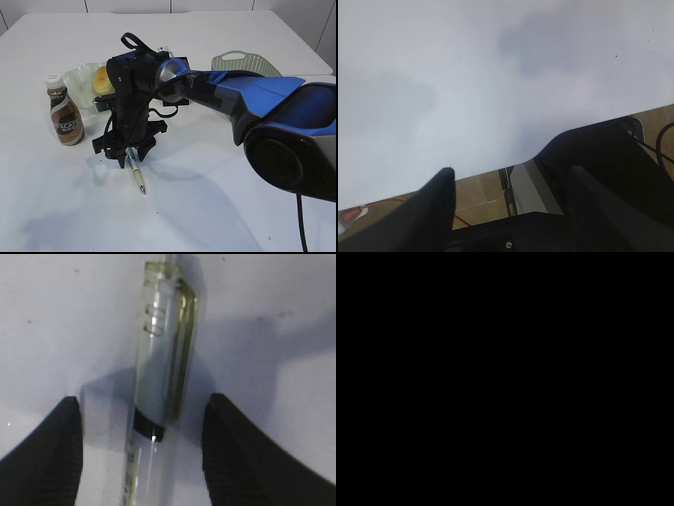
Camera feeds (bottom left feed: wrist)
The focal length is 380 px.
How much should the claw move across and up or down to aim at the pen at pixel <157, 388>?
Right: 0.005 m / up: 0.011 m.

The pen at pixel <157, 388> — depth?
0.110 m.

